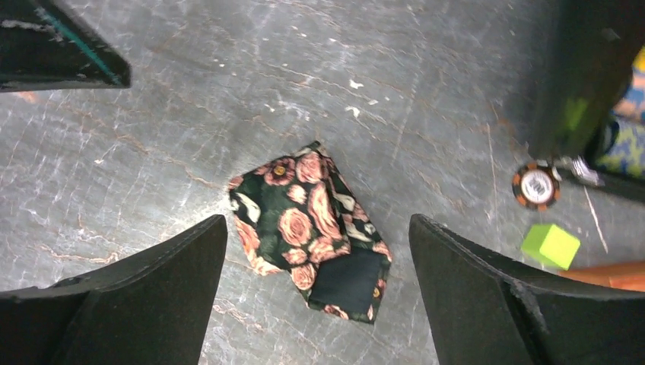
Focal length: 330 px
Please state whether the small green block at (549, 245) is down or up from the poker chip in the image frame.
Down.
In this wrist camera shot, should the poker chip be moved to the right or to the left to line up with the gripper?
Left.
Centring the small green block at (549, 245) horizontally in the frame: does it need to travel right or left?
Left.
